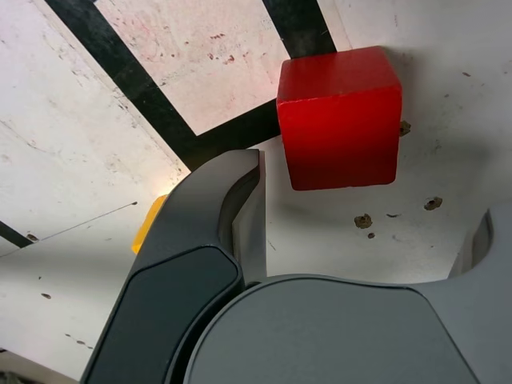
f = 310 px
### How wide does the hand have to open to take the red cube at (340, 116)?
[1] 2.8 inches [2] 0.9 inches [3] 1.5 inches
3

### Estimate depth: the red cube at (340, 116).
[1] 4.0 inches [2] 2.3 inches
1

